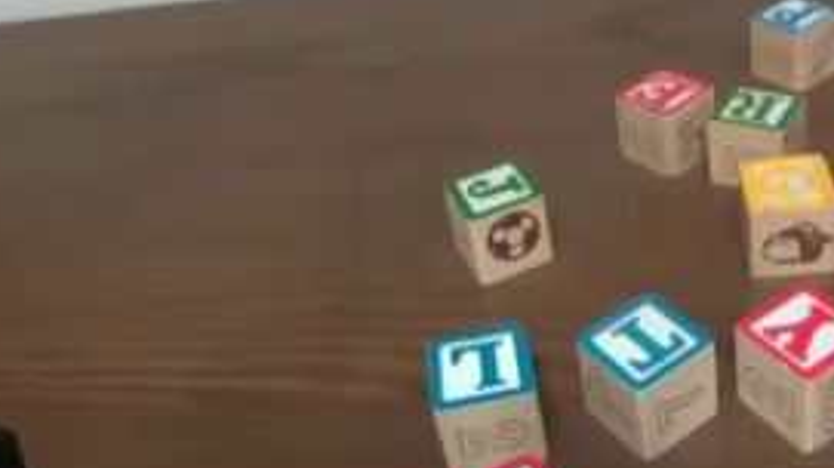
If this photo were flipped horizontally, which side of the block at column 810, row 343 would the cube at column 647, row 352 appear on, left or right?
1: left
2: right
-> 2
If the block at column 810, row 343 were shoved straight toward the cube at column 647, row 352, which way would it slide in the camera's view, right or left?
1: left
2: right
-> 1
